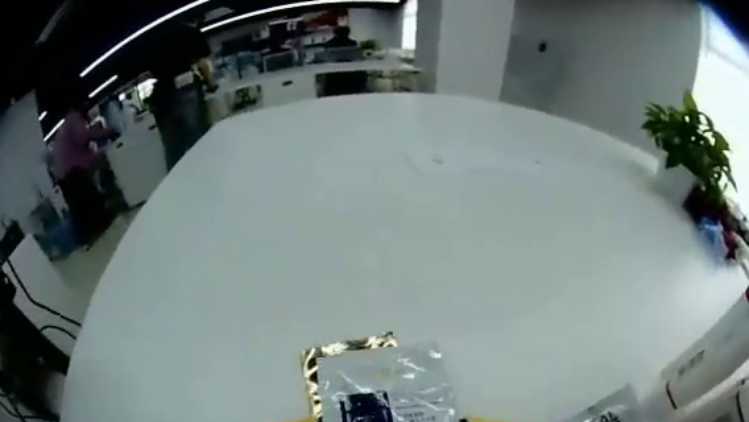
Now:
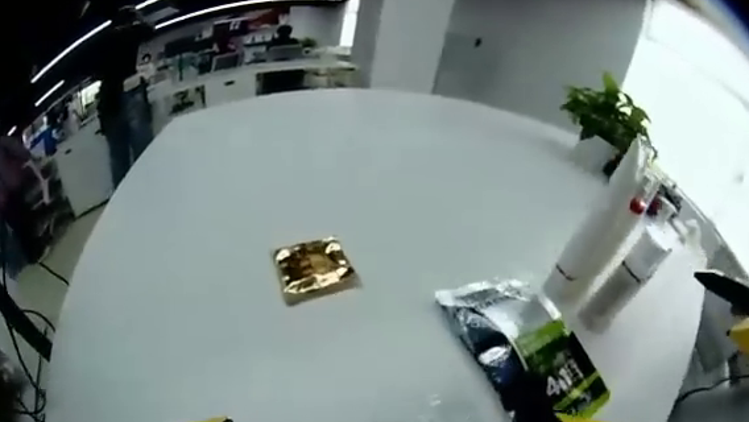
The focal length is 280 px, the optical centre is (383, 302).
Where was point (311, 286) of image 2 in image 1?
hidden
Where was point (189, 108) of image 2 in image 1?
[249, 107]
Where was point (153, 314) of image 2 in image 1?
[156, 411]
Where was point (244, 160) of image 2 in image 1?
[283, 184]
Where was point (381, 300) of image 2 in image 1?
out of view
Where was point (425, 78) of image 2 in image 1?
[493, 84]
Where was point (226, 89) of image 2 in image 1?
[284, 89]
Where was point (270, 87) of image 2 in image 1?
[332, 89]
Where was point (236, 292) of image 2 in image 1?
[251, 410]
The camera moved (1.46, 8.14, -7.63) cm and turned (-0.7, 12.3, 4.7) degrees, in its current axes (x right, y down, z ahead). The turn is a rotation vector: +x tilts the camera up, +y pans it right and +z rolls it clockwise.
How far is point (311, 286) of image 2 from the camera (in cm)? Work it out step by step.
In image 1: hidden, so can't triangulate
Depth by eye ≈ 22.1 cm
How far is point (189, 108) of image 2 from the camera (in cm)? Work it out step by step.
In image 1: (249, 107)
Lens distortion: too large to triangulate
Depth by eye ≈ 215.2 cm
